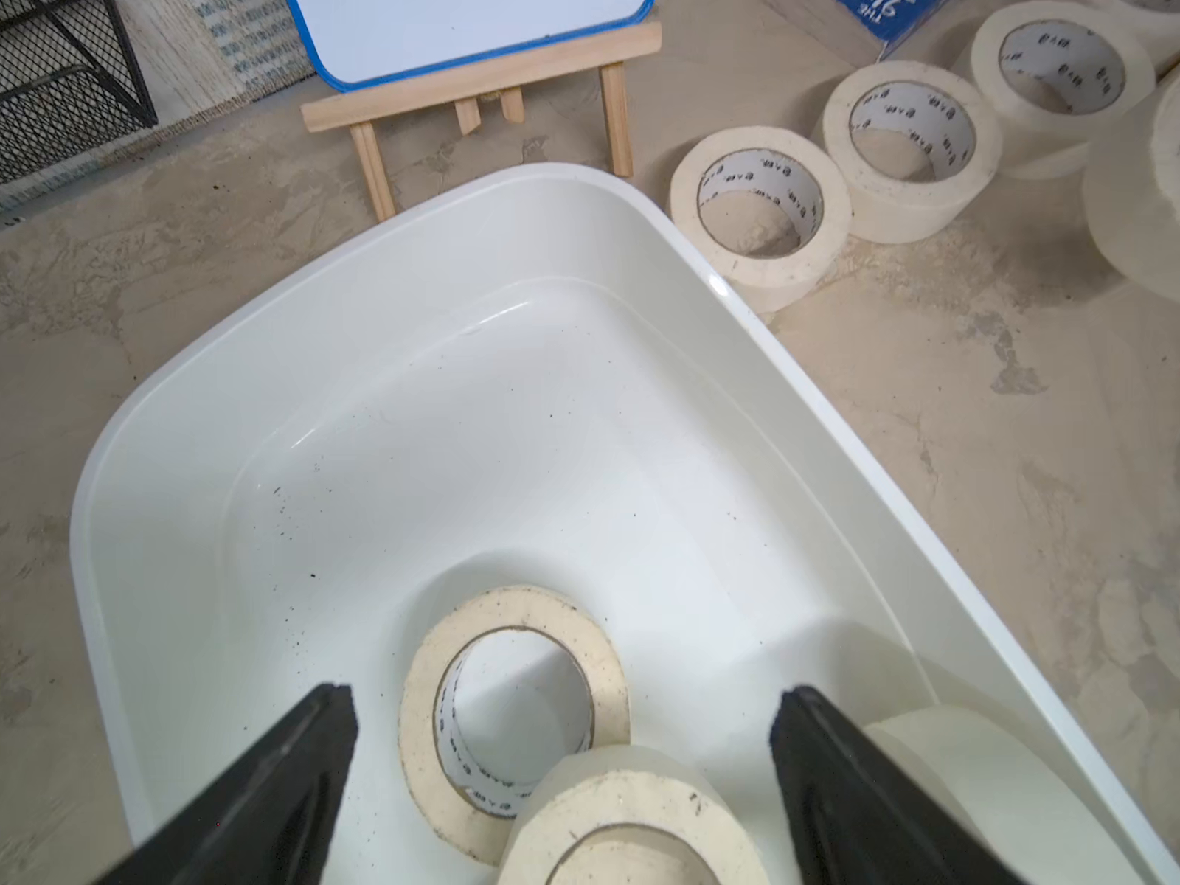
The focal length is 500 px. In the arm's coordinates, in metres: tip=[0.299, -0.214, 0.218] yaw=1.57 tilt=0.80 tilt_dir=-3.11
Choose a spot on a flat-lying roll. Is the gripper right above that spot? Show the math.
Flat-lying roll: pixel (623, 816)
Spot straight below the gripper: (583, 649)
Error right in the image ~ 0.016 m
Error up in the image ~ -0.057 m
Image right, in the arm's axes = (cos(yaw), sin(yaw)) = (cos(1.57), sin(1.57)) = (0.001, 1.000)
Image up, in the arm's axes = (-sin(yaw), cos(yaw)) = (-1.000, 0.001)
Move = error right * image right + error up * image up = 0.016 * (0.001, 1.000) + (-0.057) * (-1.000, 0.001) = (0.057, 0.016) m
Goal = tip + move = (0.299, -0.214) + (0.057, 0.016) = (0.356, -0.198) m
Length of the move = sqrt(0.057**2 + 0.016**2) = 0.059 m
Lined up (within 0.02 m)? 0.059 >= 0.02, so no
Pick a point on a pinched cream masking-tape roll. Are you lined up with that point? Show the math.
Pinched cream masking-tape roll: pixel (913, 99)
Spot straight below the gripper: (583, 649)
Error right in the image ~ 0.237 m
Error up in the image ~ 0.330 m
Image right, in the arm's axes = (cos(yaw), sin(yaw)) = (cos(1.57), sin(1.57)) = (0.001, 1.000)
Image up, in the arm's axes = (-sin(yaw), cos(yaw)) = (-1.000, 0.001)
Move = error right * image right + error up * image up = 0.237 * (0.001, 1.000) + 0.330 * (-1.000, 0.001) = (-0.330, 0.237) m
Goal = tip + move = (0.299, -0.214) + (-0.330, 0.237) = (-0.031, 0.023) m
Length of the move = sqrt((-0.330)**2 + 0.237**2) = 0.406 m
Lined up (within 0.02 m)? 0.406 >= 0.02, so no
